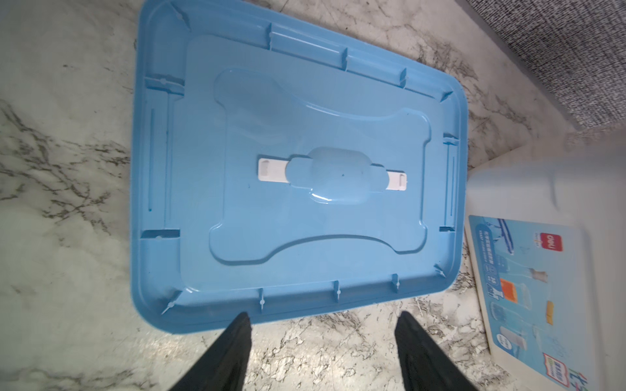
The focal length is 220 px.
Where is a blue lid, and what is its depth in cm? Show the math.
Pixel: (301, 136)
Opposite edges: (132, 165), (466, 171)
Size in pixels = sqrt((466 - 132)^2 + (171 - 165)^2) = 334 px
Physical size: about 34.0 cm
Depth = focal length * physical size / size in pixels = 220 * 34.0 / 334 = 22.4 cm
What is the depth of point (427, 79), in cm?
25.9
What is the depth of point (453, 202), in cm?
28.0
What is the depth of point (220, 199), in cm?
18.3
